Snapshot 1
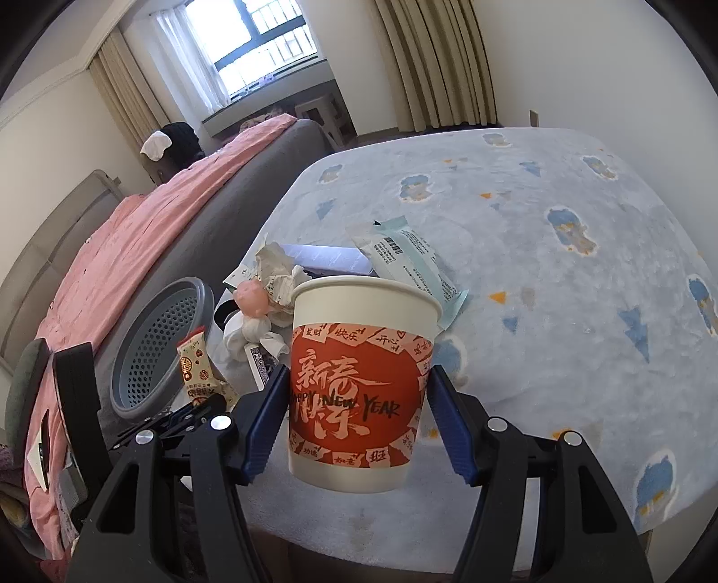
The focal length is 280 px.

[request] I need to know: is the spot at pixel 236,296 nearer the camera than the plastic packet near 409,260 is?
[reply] no
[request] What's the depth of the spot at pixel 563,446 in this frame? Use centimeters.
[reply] 5.7
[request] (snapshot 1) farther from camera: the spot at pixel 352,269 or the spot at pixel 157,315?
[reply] spot at pixel 157,315
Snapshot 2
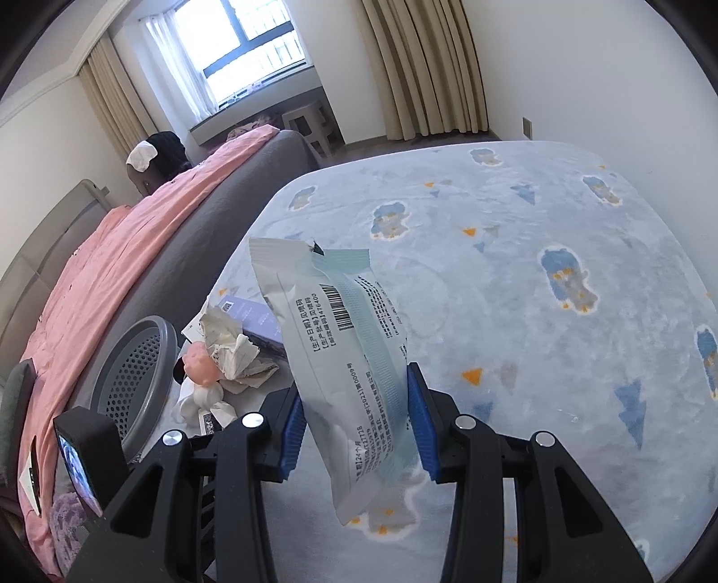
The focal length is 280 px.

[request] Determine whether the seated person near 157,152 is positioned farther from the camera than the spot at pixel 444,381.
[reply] yes
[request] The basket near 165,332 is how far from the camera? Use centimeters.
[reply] 32.6
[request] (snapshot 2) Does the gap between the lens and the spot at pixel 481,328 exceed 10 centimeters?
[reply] yes
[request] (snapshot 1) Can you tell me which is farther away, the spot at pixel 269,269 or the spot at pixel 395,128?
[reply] spot at pixel 395,128
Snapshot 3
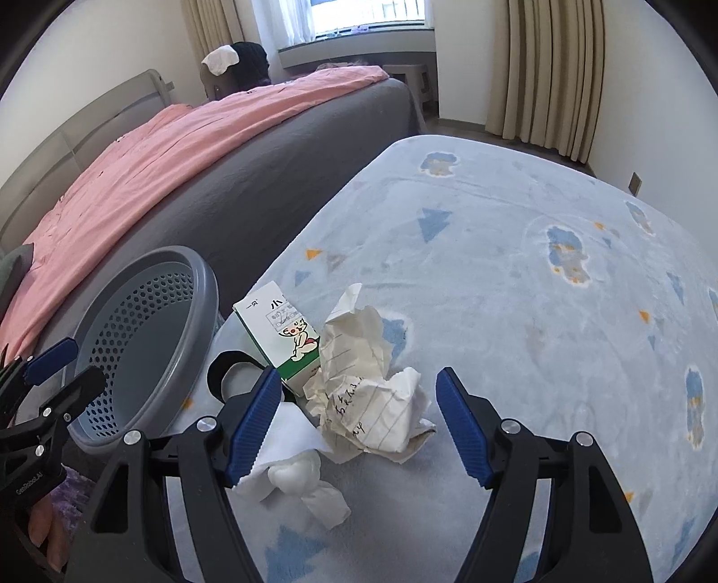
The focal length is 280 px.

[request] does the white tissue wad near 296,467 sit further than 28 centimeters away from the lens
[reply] no
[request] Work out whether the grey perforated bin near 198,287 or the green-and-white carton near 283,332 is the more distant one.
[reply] grey perforated bin
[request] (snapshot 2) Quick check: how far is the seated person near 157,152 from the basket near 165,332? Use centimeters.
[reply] 192.7
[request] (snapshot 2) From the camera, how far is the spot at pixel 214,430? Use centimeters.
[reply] 20.4
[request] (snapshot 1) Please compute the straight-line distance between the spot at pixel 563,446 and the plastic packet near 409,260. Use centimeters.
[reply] 18.1
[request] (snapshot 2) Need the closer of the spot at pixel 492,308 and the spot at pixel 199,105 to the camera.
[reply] spot at pixel 492,308
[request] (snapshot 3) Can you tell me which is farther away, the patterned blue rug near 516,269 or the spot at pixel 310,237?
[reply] spot at pixel 310,237
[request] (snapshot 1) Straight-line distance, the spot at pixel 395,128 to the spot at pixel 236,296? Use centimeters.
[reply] 202.7
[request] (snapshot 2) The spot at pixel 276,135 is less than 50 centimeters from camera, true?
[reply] no
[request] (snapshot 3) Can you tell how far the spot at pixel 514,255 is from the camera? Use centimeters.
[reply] 22.2
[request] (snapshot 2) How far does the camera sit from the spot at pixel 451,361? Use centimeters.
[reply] 20.4
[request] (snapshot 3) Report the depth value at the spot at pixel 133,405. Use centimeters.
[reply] 29.3
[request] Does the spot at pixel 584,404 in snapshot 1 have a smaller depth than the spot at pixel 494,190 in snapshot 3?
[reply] yes
